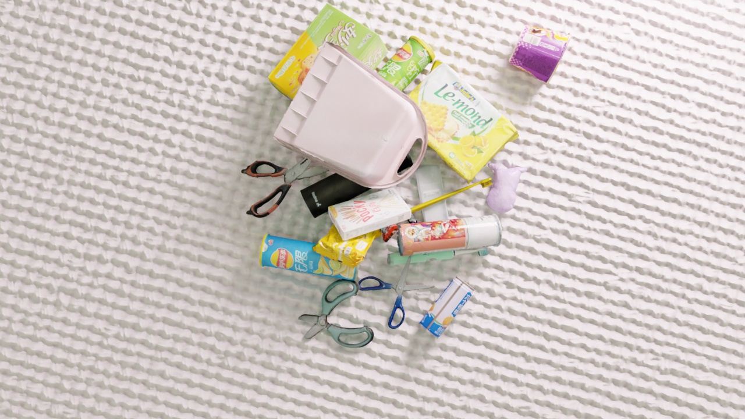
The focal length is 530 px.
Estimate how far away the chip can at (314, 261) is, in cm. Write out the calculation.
Opposite edges: (260, 252), (357, 267)
Physical size across the view ≈ 21.2 cm
Size in pixels = √((357 - 260)² + (267 - 252)²) = 98 px
Depth = focal length × physical size / size in pixels = 530 × 21.2 / 98 = 114.7 cm
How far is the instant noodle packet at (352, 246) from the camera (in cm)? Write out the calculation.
Opposite edges: (313, 249), (380, 231)
Physical size across the view ≈ 14.7 cm
Size in pixels = √((380 - 313)² + (249 - 231)²) = 69 px
Depth = focal length × physical size / size in pixels = 530 × 14.7 / 69 = 112.9 cm
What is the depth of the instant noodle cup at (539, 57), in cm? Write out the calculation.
Opposite edges: (550, 29), (528, 73)
Physical size across the view ≈ 10.4 cm
Size in pixels = √((550 - 528)² + (73 - 29)²) = 49 px
Depth = focal length × physical size / size in pixels = 530 × 10.4 / 49 = 112.5 cm
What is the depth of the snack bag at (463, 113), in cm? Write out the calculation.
Opposite edges: (416, 86), (493, 156)
Physical size across the view ≈ 22.5 cm
Size in pixels = √((493 - 416)² + (156 - 86)²) = 104 px
Depth = focal length × physical size / size in pixels = 530 × 22.5 / 104 = 114.7 cm
